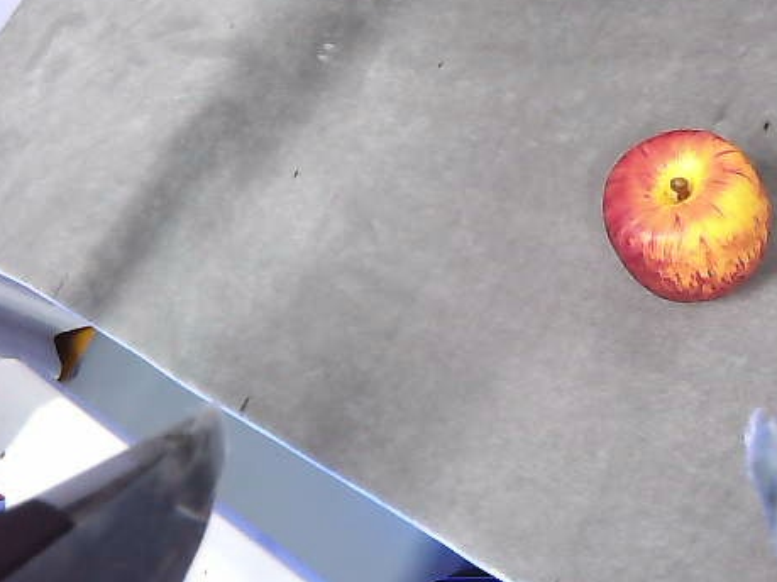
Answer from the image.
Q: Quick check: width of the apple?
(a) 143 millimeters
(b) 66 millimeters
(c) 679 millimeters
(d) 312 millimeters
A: b
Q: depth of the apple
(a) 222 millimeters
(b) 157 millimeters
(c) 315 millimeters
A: c
